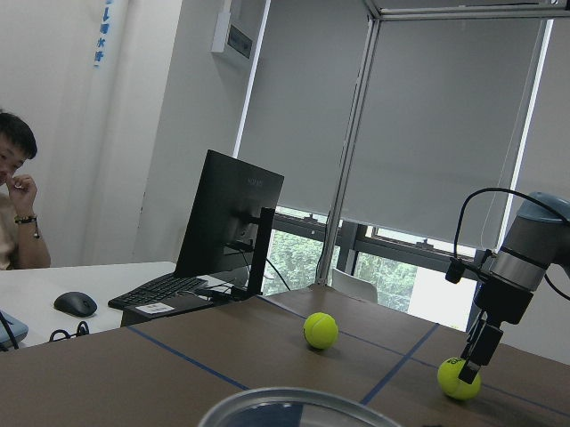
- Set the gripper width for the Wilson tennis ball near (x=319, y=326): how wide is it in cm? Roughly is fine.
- I'd say 7 centimetres.
